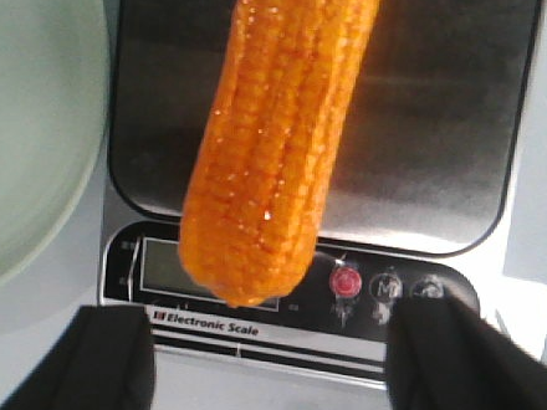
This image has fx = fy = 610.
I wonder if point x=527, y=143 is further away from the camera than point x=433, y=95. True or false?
True.
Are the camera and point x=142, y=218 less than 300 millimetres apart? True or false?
True.
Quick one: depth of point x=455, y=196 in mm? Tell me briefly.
Maybe 205 millimetres.
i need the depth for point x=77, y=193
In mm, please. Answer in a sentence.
I'd say 226 millimetres.
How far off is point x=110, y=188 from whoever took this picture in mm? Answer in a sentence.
It's roughly 232 millimetres from the lens.
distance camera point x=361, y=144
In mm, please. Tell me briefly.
206 millimetres.
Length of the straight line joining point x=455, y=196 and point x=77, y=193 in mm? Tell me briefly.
135 millimetres or so.
